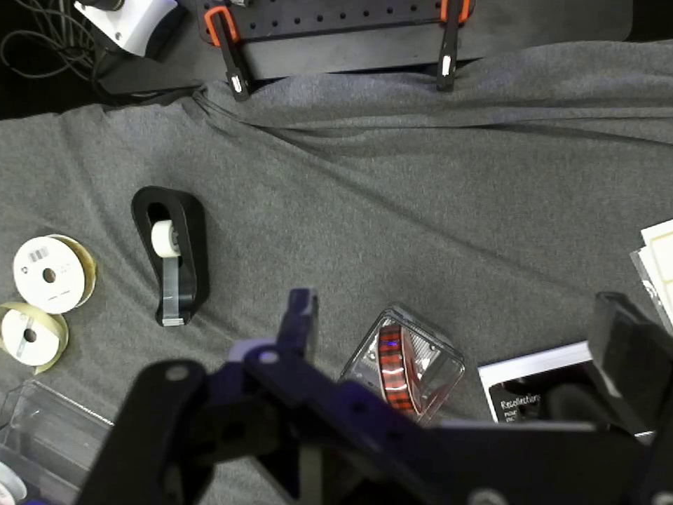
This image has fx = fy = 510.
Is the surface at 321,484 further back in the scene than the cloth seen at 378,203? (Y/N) N
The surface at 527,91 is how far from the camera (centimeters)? 53.9 centimeters
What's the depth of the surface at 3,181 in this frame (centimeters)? 68.8 centimeters
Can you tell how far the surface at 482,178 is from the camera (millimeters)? 572 millimeters
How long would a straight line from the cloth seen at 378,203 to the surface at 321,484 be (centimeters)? 51.4 centimeters
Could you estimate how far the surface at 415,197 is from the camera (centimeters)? 59.1 centimeters
